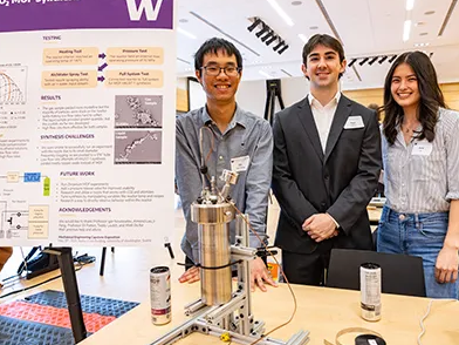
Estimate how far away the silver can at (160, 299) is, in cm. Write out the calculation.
Edge pixels: (159, 265), (161, 325)
True size ≈ 19.6 cm
Apparent size = sqrt((161 - 159)^2 + (325 - 265)^2) = 60 px
Focal length ≈ 340 px
Distance = focal length * true size / apparent size = 340 * 19.6 / 60 = 111.1 cm
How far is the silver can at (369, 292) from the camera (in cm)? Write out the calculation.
Edge pixels: (370, 262), (370, 321)
True size ≈ 19.1 cm
Apparent size = 321 - 262 = 59 px
Distance = focal length * true size / apparent size = 340 * 19.1 / 59 = 110.1 cm
